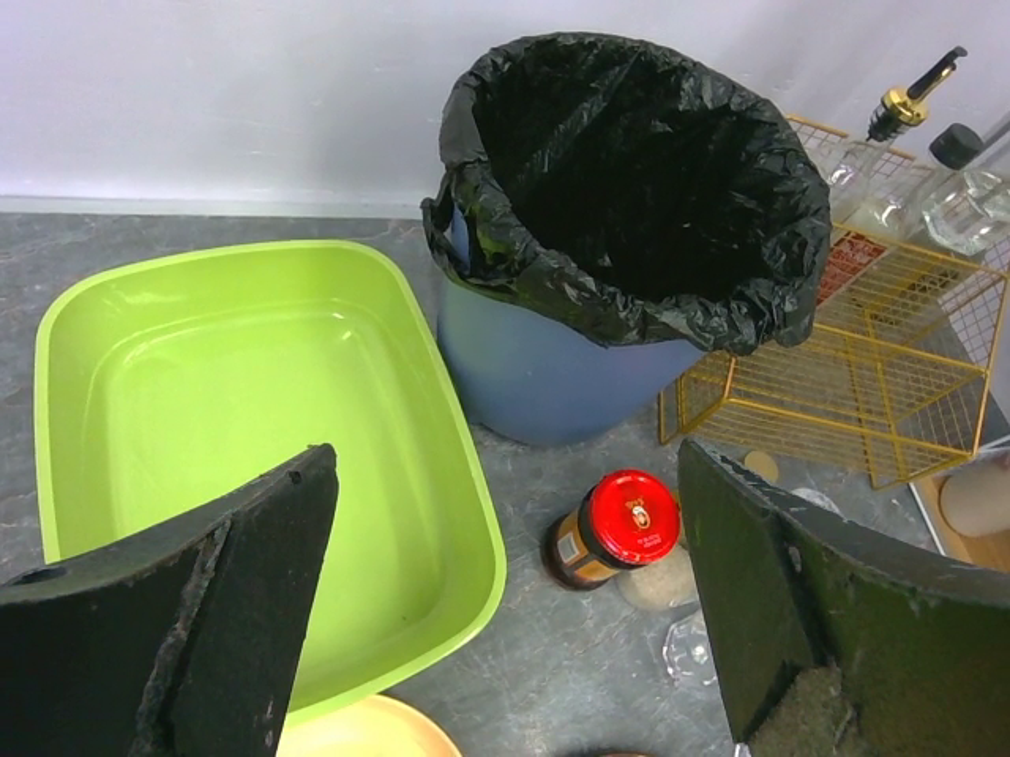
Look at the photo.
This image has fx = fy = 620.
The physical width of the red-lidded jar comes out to 6 cm.
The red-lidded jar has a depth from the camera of 42 cm.
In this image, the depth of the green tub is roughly 53 cm.
